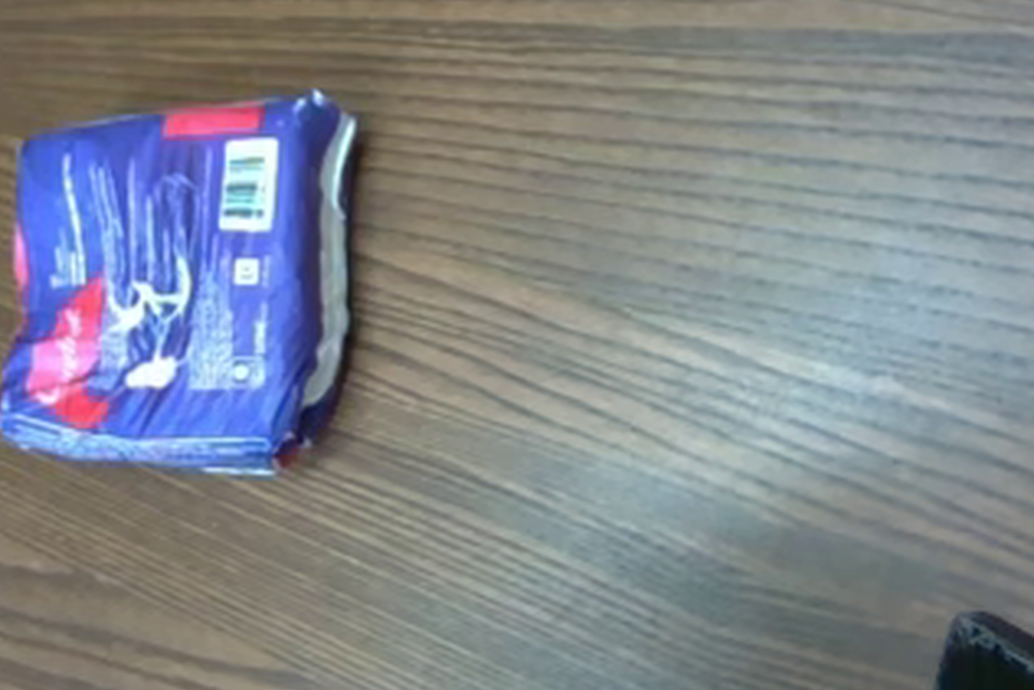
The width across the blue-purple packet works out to 12.0cm.
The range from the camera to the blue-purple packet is 36.7cm.
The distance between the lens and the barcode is 36.4cm.
